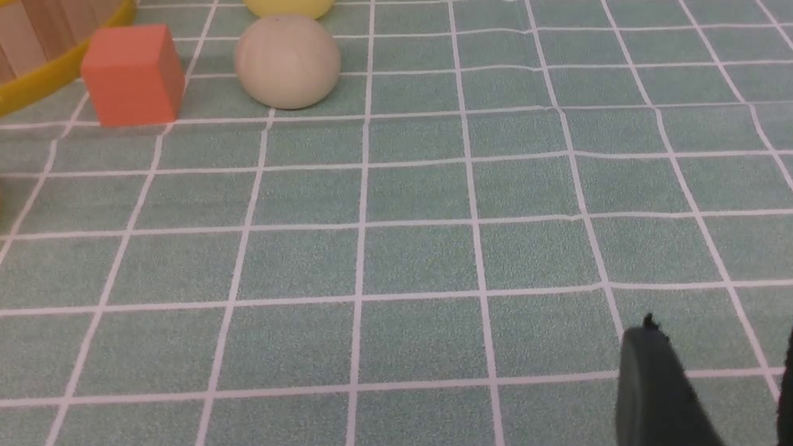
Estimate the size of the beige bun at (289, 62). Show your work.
True size ≈ 5.1 cm
Edge pixels: (235, 62), (340, 62)
Size in the image = 340 - 235 = 105 px
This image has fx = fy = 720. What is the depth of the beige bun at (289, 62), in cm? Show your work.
Depth = focal length × true size / size in the image = 720 × 5.1 / 105 = 35.0 cm
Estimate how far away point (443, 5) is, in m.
0.446
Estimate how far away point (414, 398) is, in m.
0.247
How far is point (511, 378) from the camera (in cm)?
25.1
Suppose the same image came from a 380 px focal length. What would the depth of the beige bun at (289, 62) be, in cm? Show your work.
Depth = focal length × true size / size in the image = 380 × 5.1 / 105 = 18.5 cm
